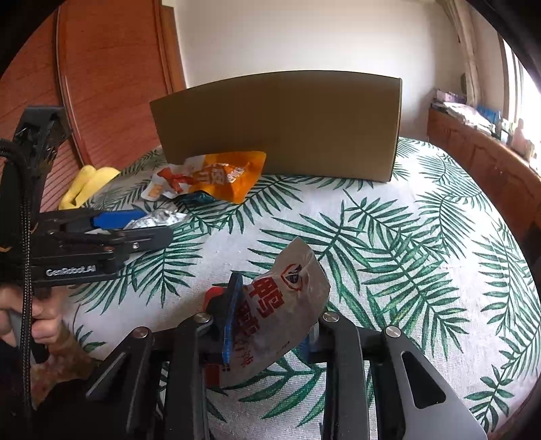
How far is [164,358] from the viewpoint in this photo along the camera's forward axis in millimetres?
63

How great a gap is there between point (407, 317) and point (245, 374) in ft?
0.31

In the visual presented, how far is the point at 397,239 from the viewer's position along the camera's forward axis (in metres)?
0.14

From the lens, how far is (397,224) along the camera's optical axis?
0.15 meters

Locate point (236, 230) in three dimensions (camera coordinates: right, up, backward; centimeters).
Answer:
(-2.3, -0.5, -17.4)

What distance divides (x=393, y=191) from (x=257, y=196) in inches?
5.83

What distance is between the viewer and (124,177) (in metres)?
0.34

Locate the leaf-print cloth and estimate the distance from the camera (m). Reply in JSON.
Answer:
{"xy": [406, 254], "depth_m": 0.129}

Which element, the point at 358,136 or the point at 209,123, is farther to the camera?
the point at 209,123

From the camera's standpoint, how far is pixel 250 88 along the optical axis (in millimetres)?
174

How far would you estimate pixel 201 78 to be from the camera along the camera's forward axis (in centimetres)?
165.1

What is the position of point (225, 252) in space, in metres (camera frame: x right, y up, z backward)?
(-0.030, -0.021, -0.156)

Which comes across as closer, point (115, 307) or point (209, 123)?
point (115, 307)

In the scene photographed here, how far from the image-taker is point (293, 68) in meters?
1.46

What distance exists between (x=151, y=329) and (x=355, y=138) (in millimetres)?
236

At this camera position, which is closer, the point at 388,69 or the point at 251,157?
the point at 251,157

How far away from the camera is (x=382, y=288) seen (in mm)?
112

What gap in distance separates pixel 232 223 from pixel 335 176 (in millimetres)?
127
